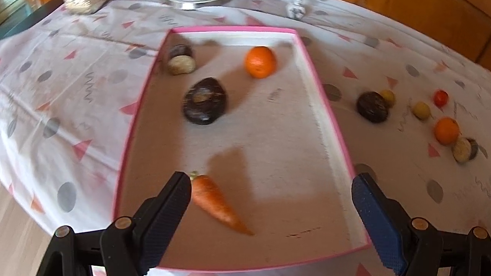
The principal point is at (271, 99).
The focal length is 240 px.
Input: Express the location of the carrot relative to the camera as a 3D vector in millimetres, with the axes being x right, y up, z backward.
Output: (-39, -70, -163)
